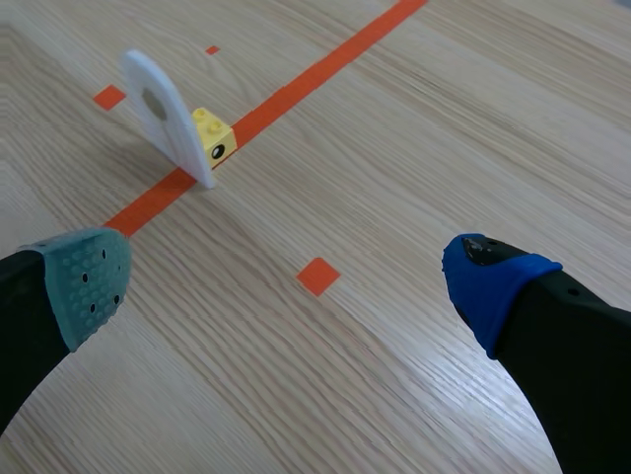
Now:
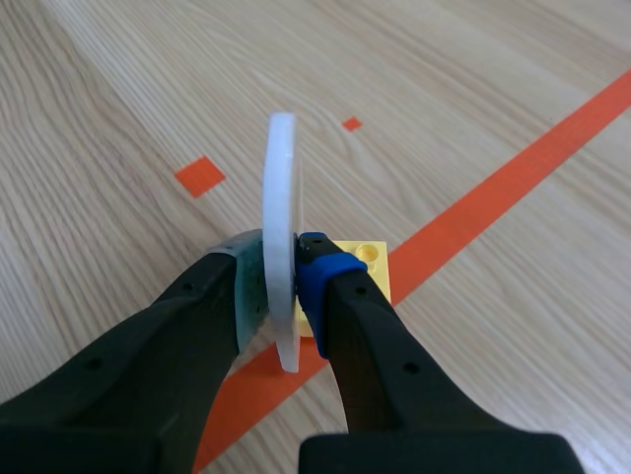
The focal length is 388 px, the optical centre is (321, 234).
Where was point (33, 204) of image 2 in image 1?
[2, 128]
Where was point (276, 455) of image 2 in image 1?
[164, 229]
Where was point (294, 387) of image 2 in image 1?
[172, 199]
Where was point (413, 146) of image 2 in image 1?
[254, 58]
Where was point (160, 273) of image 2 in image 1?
[90, 154]
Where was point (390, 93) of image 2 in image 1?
[241, 24]
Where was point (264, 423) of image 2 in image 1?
[157, 216]
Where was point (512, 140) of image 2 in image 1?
[325, 45]
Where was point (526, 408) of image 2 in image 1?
[309, 192]
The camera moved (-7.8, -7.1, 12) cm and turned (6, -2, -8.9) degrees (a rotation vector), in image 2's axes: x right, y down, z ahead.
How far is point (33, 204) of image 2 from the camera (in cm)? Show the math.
Same point in image 1: (2, 128)
Lens distortion: too large to triangulate
Depth by eye ≈ 18.4 cm
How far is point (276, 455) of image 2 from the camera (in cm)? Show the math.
Same point in image 1: (164, 229)
Lens distortion: small
Corrected for the turn = (164, 229) rotated by (-6, 2, 8.9) degrees = (179, 246)
Disparity in y = 246 − 455 = -209 px
Pixels from centre = 246 − 234 = 12 px
Depth = (focal length × move down − pixels from centre × move ahead) / disparity = (388 × (-7.1) − 12 × 12) / (-209) = (-2754.8 − 144) / (-209) = -2898.8 / (-209) = 13.9 cm
